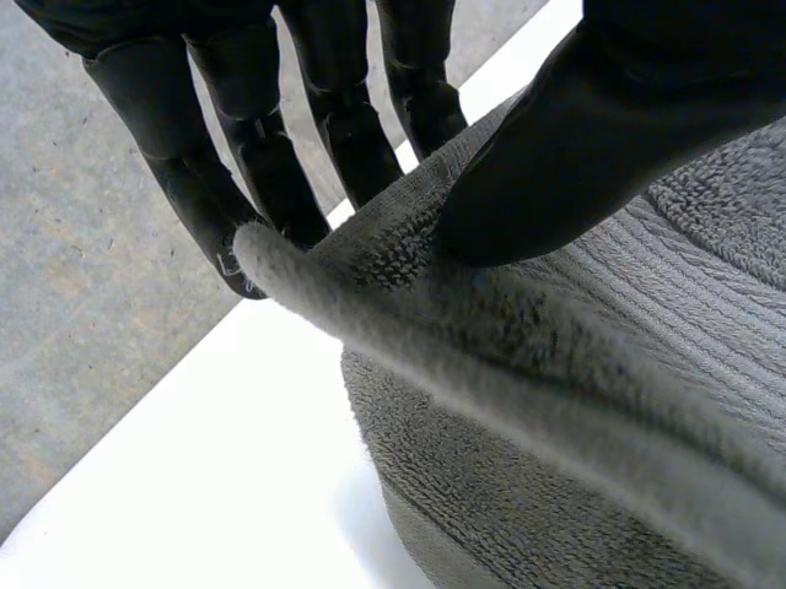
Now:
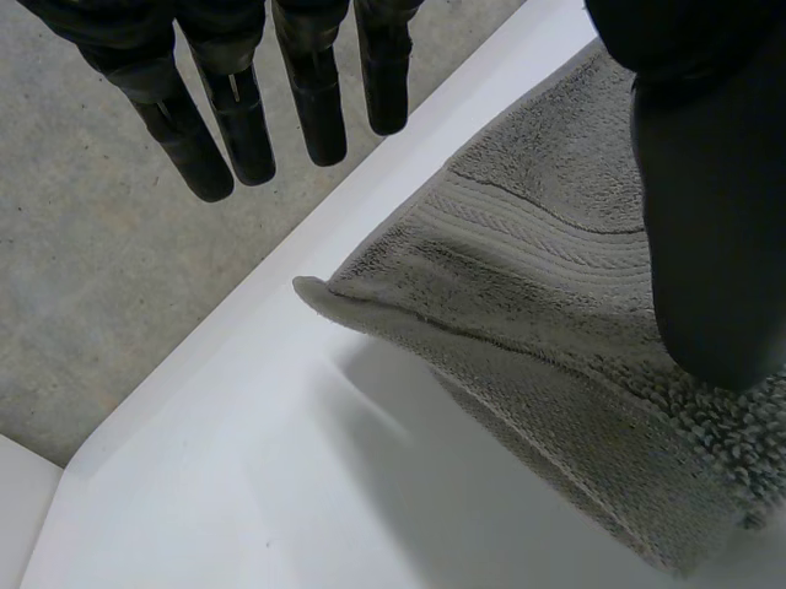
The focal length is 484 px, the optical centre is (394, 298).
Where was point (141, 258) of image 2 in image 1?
[92, 322]
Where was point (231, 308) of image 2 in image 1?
[188, 374]
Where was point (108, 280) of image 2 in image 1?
[55, 346]
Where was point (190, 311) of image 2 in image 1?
[143, 375]
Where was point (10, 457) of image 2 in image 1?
out of view
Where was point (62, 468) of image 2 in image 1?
out of view
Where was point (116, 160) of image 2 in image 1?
[68, 223]
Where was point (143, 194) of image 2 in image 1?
[96, 257]
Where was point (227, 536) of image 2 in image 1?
out of view
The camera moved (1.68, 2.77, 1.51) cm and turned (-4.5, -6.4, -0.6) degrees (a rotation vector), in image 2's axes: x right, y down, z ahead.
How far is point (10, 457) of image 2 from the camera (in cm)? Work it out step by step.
Match in image 1: out of view, so can't triangulate
Estimated depth ≈ 50.5 cm
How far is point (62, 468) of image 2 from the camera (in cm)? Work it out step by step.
Match in image 1: out of view, so can't triangulate
Estimated depth ≈ 56.7 cm
